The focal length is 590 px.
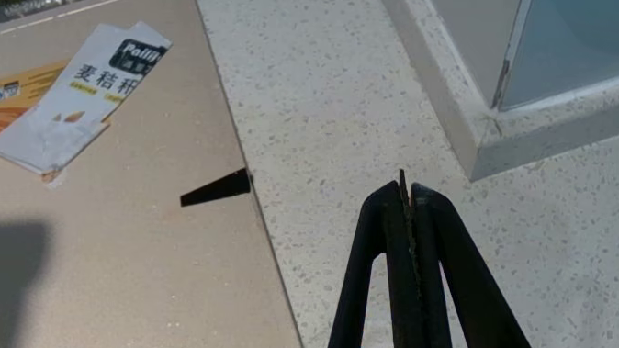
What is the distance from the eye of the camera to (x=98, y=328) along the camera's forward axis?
0.35m

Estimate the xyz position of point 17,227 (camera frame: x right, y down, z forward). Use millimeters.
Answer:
(-188, 35, 391)

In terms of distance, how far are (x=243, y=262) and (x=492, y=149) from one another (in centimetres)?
16.3

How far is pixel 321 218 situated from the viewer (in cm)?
37.3

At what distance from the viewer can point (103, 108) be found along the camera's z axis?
428 millimetres

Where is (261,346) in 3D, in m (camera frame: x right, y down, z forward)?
(-0.029, 0.099, 0.336)

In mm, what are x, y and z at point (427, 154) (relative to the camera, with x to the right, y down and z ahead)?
(75, -12, 386)

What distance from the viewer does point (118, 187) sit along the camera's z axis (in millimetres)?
397

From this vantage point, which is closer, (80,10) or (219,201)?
(219,201)

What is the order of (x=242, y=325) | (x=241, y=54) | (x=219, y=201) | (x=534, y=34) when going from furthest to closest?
1. (x=241, y=54)
2. (x=219, y=201)
3. (x=242, y=325)
4. (x=534, y=34)

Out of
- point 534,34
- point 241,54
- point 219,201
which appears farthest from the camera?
point 241,54

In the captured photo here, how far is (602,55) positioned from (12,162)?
14.84 inches

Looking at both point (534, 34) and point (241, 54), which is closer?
point (534, 34)

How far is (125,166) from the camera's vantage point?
404 mm

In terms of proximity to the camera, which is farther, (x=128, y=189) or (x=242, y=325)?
(x=128, y=189)

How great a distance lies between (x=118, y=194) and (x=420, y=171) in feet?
0.64

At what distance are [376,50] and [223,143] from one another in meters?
0.13

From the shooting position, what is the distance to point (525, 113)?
0.34m

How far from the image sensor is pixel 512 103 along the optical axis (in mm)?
335

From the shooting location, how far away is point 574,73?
328 millimetres

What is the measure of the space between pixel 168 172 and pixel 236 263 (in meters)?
0.08

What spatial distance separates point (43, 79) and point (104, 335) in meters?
0.20

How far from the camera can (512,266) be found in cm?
34.3
